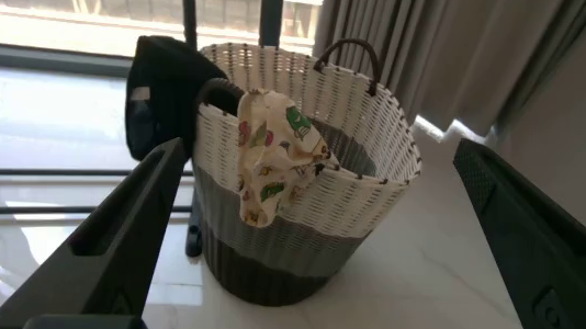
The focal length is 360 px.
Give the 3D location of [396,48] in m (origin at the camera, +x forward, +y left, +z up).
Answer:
(1.156, -0.339, 0.380)

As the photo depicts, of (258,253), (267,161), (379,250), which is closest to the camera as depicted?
(267,161)

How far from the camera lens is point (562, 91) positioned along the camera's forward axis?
110.2 centimetres

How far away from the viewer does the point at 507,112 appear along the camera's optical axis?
4.173ft

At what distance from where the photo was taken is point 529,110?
1.20 m

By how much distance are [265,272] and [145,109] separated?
1.209 ft

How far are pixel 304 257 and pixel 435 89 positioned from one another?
0.91 m

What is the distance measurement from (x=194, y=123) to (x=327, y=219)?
0.891 ft

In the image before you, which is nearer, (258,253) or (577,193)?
(258,253)

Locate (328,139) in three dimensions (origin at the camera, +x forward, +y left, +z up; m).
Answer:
(0.820, -0.081, 0.057)

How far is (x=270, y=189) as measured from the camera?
19.31 inches

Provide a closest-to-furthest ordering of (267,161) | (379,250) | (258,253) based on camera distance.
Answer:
(267,161), (258,253), (379,250)

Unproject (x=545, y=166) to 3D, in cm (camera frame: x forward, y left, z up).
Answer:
(112.9, -80.8, -0.5)

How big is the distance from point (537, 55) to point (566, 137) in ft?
0.97

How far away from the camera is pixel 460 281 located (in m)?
0.89

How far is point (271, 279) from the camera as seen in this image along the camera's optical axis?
693 mm

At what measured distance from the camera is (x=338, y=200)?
535 millimetres

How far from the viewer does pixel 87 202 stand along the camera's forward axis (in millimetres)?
821

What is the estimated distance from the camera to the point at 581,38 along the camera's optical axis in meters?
1.07

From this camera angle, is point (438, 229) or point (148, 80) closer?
point (148, 80)

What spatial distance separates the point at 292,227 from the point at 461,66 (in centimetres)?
95.7

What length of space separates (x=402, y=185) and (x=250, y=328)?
44.9cm

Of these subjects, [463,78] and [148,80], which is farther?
[463,78]
